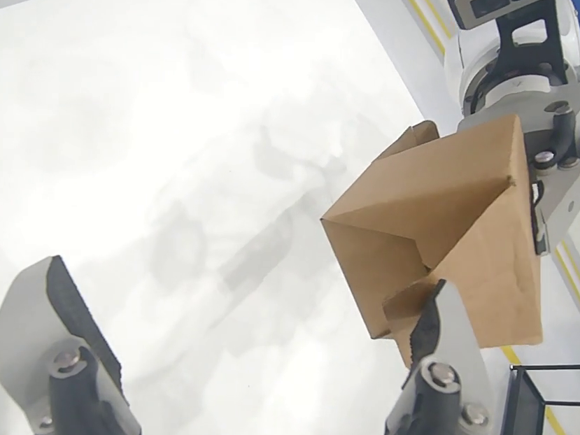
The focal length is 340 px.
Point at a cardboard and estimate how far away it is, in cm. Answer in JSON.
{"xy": [436, 208], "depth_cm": 13.3}
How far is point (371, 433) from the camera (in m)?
0.358
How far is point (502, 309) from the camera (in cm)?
14.2
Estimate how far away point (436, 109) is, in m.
2.122
